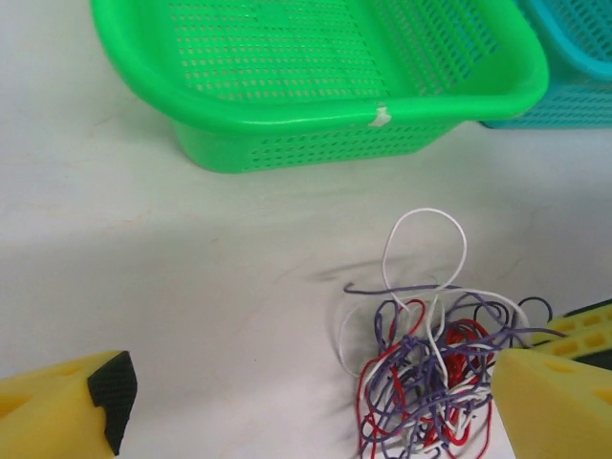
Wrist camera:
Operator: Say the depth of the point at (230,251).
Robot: Depth: 229 mm.
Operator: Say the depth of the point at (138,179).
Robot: Depth: 230 mm.
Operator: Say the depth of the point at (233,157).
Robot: Depth: 216 mm.
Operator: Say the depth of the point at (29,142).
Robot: Depth: 220 mm.
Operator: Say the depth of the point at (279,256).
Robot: Depth: 236 mm.
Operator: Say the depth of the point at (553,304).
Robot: Depth: 286 mm.
